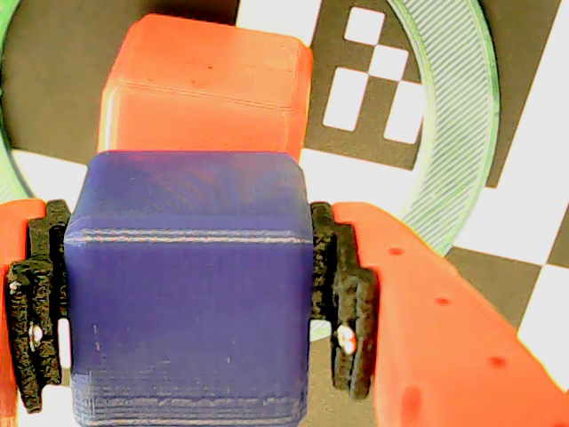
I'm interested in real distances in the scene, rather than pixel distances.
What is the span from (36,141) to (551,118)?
16.9 cm

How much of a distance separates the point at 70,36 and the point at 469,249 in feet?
0.482

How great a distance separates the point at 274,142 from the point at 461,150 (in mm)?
67

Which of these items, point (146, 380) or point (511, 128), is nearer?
point (146, 380)

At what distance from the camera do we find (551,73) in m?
0.174

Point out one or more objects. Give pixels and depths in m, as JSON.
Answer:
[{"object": "red cube", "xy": [210, 89], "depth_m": 0.148}, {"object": "green circle", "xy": [449, 116], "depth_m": 0.181}, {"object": "blue cube", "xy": [188, 294], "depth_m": 0.098}]

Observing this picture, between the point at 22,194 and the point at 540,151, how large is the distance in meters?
0.176

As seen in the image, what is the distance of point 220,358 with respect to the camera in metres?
0.101

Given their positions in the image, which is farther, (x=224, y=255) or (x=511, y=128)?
(x=511, y=128)

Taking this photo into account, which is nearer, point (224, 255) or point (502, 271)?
point (224, 255)

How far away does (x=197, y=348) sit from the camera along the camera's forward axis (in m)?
0.100

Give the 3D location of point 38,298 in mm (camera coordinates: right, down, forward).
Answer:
(-44, 15, 94)

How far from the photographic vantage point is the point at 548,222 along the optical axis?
190mm

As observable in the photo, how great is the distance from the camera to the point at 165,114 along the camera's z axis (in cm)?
14.7

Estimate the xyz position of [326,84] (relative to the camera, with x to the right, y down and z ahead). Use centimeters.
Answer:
(0.7, -3.8, 18.1)

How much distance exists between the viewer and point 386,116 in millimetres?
183

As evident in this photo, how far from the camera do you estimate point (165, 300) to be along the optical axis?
3.84 inches

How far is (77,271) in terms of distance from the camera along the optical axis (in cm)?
9.6
